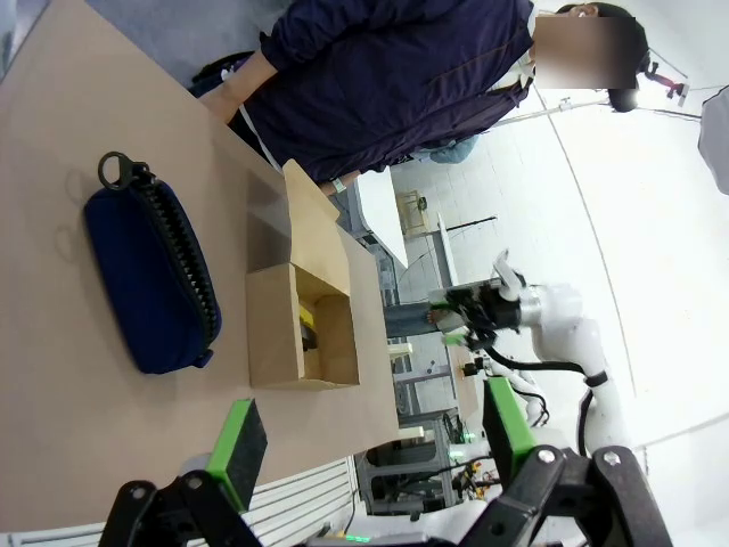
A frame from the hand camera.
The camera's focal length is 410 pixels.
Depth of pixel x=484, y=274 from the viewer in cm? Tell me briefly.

I'd say 439.9 cm.

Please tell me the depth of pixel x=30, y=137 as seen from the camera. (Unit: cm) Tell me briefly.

Its depth is about 30.0 cm.

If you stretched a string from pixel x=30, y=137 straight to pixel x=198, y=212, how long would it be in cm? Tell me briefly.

About 28.8 cm.

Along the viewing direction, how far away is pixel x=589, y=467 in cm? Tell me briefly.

It's 9.0 cm away.

